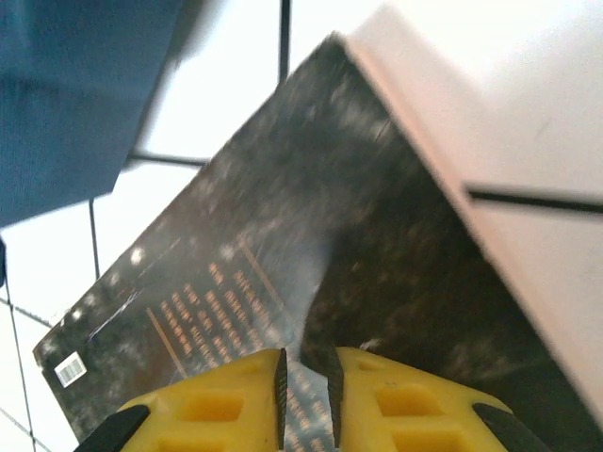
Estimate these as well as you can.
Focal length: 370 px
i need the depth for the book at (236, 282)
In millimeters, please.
approximately 111 millimeters

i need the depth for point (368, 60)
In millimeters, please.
approximately 89 millimeters

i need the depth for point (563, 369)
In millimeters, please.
approximately 77 millimeters

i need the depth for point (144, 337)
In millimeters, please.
approximately 136 millimeters

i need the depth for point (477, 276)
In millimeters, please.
approximately 82 millimeters

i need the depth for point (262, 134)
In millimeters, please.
approximately 100 millimeters

